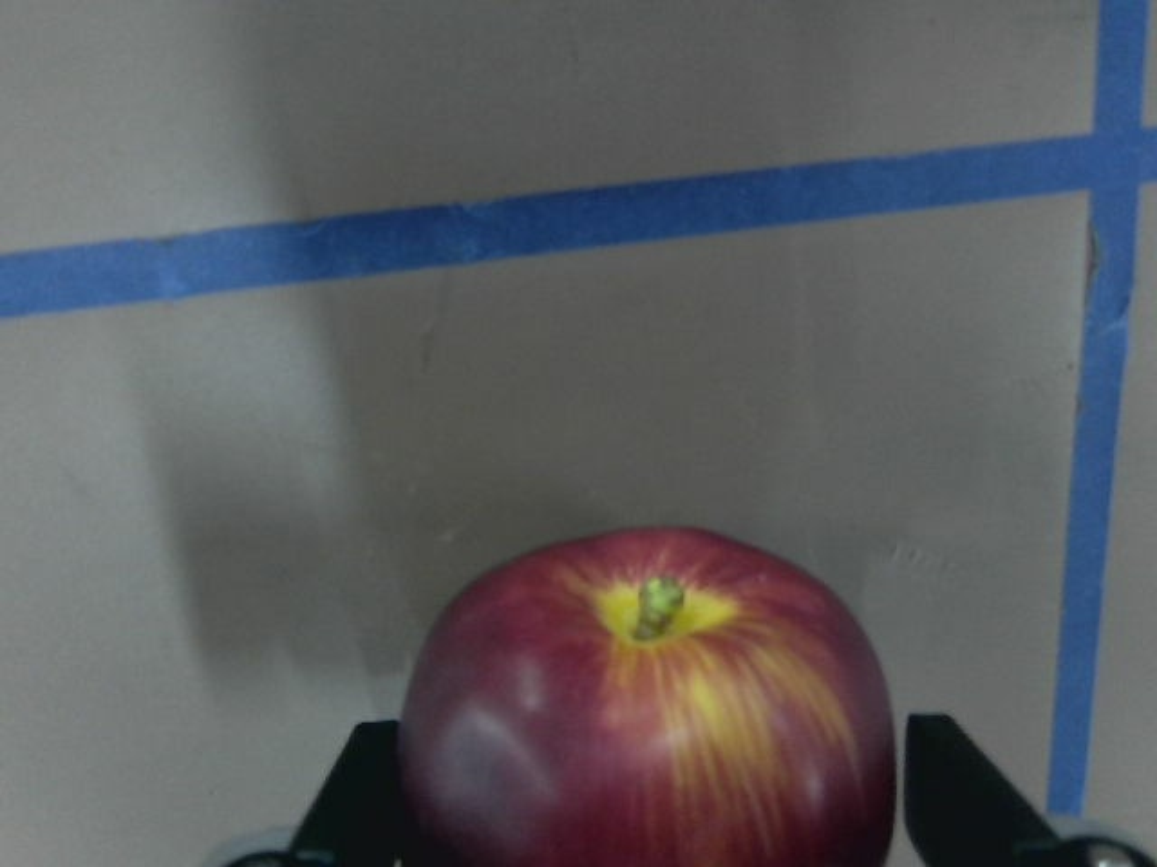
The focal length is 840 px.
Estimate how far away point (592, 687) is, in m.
0.127
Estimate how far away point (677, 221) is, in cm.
14.9
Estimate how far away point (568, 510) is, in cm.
16.1
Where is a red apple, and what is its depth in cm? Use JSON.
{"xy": [716, 732], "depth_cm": 12.4}
